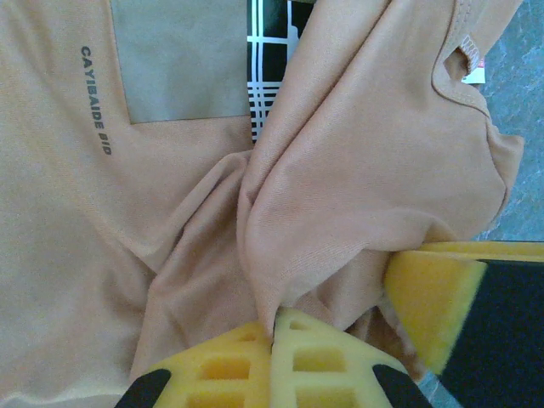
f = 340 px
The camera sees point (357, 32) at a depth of 12.6 cm.
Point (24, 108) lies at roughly 9.9 cm from the camera.
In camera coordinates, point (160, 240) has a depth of 11.8 cm.
